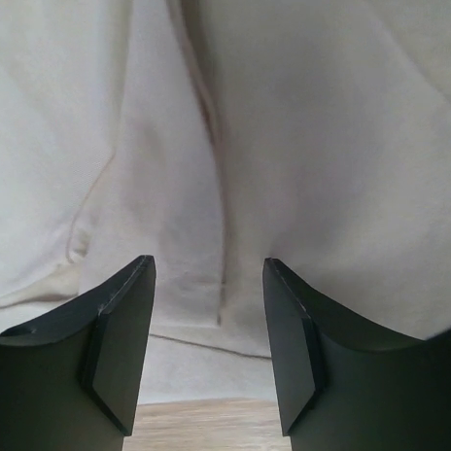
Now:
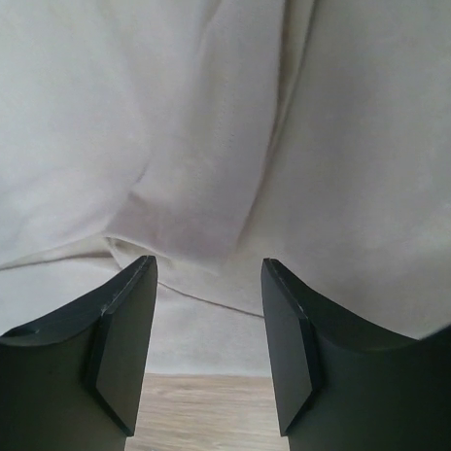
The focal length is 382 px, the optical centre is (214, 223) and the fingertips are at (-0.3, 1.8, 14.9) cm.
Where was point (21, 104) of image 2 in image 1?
out of view
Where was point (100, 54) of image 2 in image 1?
[19, 114]
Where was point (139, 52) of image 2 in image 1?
[53, 111]
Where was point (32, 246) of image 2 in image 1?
out of view
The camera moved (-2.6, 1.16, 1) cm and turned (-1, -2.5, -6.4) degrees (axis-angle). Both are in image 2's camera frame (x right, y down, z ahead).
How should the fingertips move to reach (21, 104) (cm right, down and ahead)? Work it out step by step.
In image 1: out of view, so can't triangulate
Depth ≈ 21.0 cm
Right of the camera = (x - centre x) · depth / focal length = (21 - 214) · 21.0 / 382 = -10.6 cm
Down from the camera = (y - centre y) · depth / focal length = (104 - 223) · 21.0 / 382 = -6.5 cm
From the fingertips = (right, down, depth) - fingertips = (-10.6, -6.5, 21.0) - (-0.3, 1.8, 14.9) = (-10.3, -8.3, 6.1) cm
Between the fingers? no
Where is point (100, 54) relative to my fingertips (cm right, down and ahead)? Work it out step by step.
In image 1: (19, 114)
Lens distortion: small
With the camera's turn undone = (19, 114) rotated by (1, 2.5, 6.4) degrees = (52, 89)
Parallax in x = 52 - 100 = -48 px
Pixels from centre = 52 - 214 = -162 px
Depth = (focal length · move right - pixels from centre · move ahead) / parallax = (382 · (-2.6) - (-162) · 1) / (-48) = (-993.2 - (-162)) / (-48) = -831.2 / (-48) = 17.3 cm
Right of the camera = (x - centre x) · depth / focal length = (100 - 214) · 17.3 / 382 = -5.2 cm
Down from the camera = (y - centre y) · depth / focal length = (54 - 223) · 17.3 / 382 = -7.7 cm
From the fingertips = (right, down, depth) - fingertips = (-5.2, -7.7, 17.3) - (-0.3, 1.8, 14.9) = (-4.9, -9.5, 2.4) cm
Between the fingers? no
